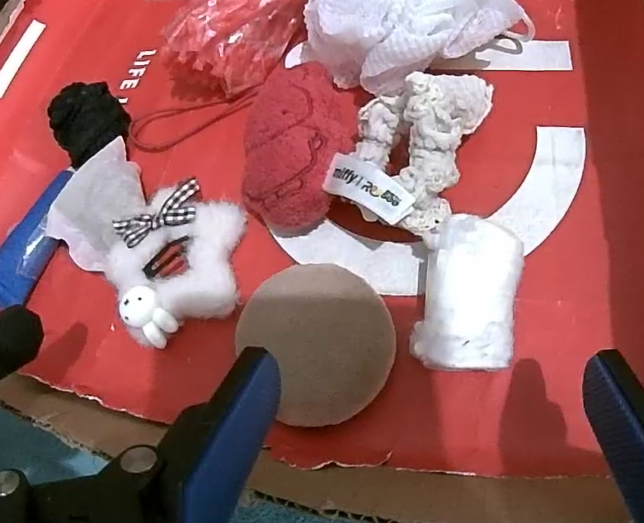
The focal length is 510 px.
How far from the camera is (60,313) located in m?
0.206

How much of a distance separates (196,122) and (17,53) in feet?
0.499

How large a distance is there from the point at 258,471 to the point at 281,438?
25 millimetres

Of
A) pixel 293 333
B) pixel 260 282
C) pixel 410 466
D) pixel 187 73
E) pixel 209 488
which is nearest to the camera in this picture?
pixel 209 488

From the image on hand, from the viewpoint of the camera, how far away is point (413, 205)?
153 mm

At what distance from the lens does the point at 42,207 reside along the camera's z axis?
21.8cm

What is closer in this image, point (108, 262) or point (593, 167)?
point (593, 167)

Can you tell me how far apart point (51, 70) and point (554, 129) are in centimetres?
28.0

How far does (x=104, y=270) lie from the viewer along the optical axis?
0.651 feet

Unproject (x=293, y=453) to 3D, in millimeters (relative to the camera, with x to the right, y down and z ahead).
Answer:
(-11, 58, 147)

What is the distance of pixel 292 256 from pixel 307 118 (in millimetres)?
49

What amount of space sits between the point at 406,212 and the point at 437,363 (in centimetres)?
4.6

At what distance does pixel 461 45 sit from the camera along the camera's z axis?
0.573ft

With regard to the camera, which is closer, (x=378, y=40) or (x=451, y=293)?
(x=451, y=293)

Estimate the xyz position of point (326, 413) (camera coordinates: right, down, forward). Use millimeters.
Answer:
(0, 46, 149)

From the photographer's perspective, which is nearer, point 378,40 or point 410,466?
point 410,466

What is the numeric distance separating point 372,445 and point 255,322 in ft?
0.182

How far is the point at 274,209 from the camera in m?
0.171

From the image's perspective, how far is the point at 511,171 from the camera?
17.7 centimetres

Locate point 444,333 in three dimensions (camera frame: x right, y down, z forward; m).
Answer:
(0.034, 0.020, 0.139)

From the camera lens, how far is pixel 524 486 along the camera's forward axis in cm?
12.1

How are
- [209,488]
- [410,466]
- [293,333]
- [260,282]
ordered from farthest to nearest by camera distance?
[260,282] > [293,333] > [410,466] > [209,488]

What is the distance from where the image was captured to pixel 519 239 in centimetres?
16.4
